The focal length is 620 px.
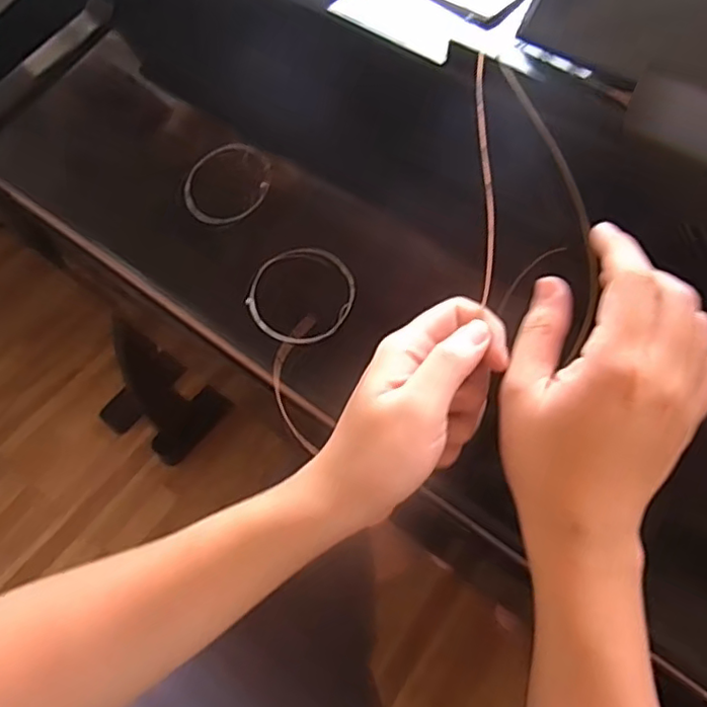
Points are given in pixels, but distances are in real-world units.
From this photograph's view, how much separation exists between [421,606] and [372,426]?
1.120ft

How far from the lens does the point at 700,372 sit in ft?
0.927

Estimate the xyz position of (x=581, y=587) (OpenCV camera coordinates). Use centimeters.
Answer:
(9.7, 9.9, 26.5)

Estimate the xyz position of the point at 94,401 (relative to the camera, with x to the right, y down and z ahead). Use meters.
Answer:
(-0.523, 0.098, 1.245)

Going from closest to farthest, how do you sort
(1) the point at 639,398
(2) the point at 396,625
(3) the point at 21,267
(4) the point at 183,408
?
(1) the point at 639,398, (2) the point at 396,625, (4) the point at 183,408, (3) the point at 21,267

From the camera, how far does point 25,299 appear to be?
1.366m

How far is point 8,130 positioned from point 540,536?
1.767ft

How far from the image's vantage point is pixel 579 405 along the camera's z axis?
25.7 cm

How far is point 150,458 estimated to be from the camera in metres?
1.179

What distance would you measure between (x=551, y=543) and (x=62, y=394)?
1.198 m

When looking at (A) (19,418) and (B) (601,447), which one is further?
(A) (19,418)

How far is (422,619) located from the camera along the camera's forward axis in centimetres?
54.9

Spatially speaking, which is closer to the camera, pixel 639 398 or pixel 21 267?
pixel 639 398

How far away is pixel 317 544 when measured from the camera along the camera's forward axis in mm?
296

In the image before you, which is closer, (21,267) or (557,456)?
(557,456)

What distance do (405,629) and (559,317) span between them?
1.206 ft

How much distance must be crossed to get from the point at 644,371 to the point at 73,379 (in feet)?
4.042

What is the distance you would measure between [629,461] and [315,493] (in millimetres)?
137

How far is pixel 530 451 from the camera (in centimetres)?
27.2

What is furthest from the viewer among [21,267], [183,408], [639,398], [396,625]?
[21,267]

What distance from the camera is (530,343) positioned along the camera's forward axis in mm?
290

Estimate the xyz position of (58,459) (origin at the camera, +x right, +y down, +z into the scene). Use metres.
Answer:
(-0.569, 0.205, 1.186)

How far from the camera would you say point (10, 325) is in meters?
1.349
